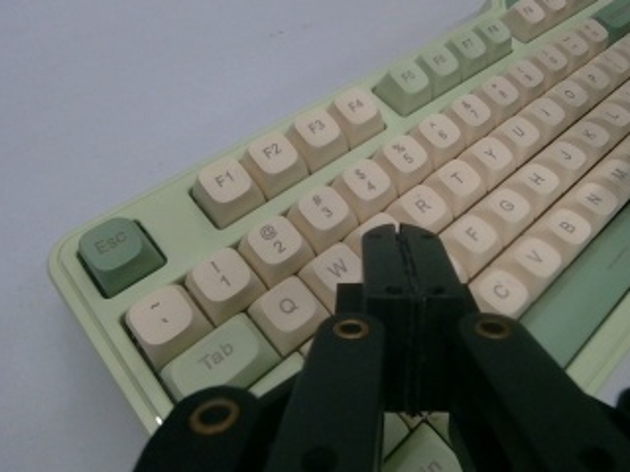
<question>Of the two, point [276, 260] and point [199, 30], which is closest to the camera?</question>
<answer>point [276, 260]</answer>
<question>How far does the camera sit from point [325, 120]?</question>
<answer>approximately 155 mm</answer>
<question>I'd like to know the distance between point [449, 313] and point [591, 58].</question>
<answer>approximately 191 mm</answer>
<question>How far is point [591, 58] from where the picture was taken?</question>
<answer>approximately 193 mm</answer>
